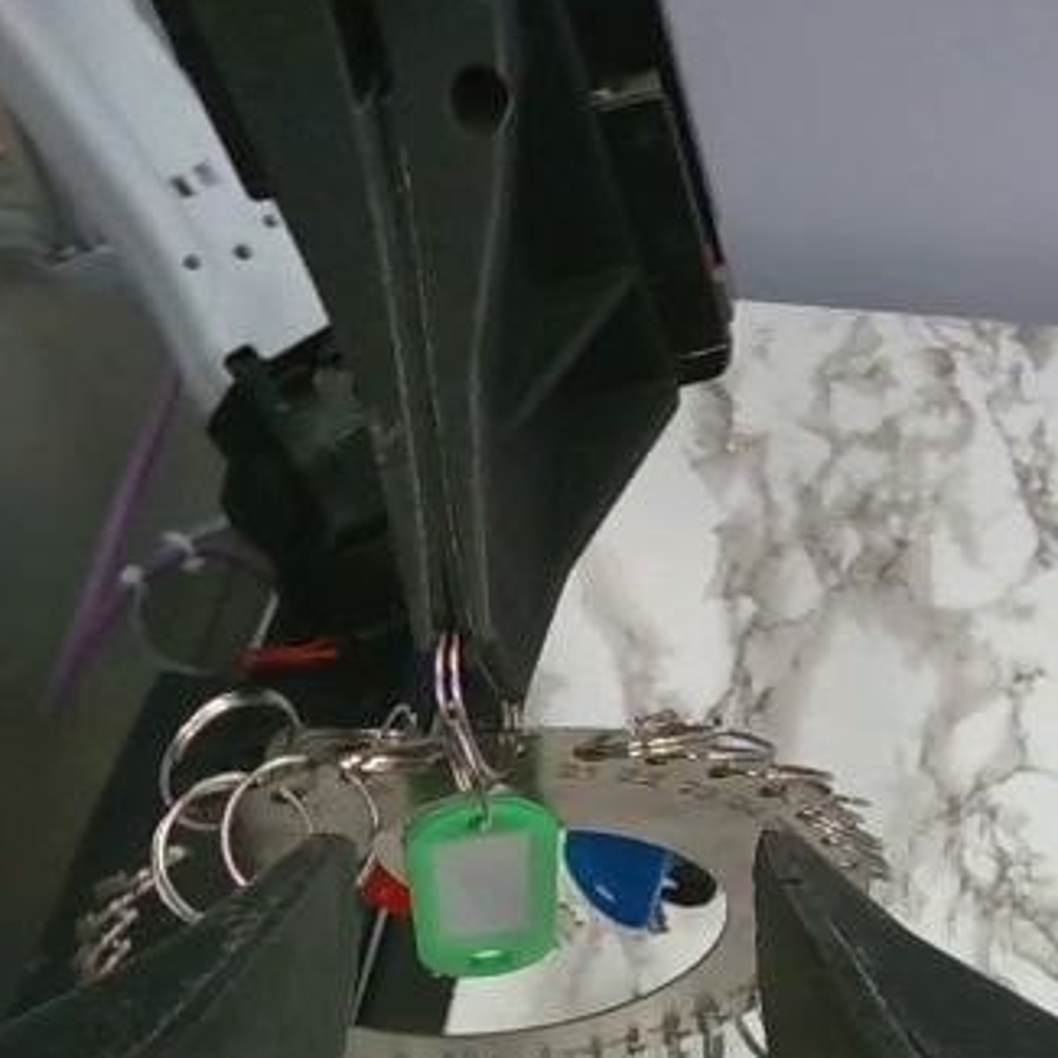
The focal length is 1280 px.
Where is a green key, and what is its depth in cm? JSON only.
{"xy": [483, 851], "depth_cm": 17.9}
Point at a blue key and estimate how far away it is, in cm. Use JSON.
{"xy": [620, 874], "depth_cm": 21.1}
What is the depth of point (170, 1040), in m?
0.09
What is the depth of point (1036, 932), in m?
0.48
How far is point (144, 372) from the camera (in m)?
0.69
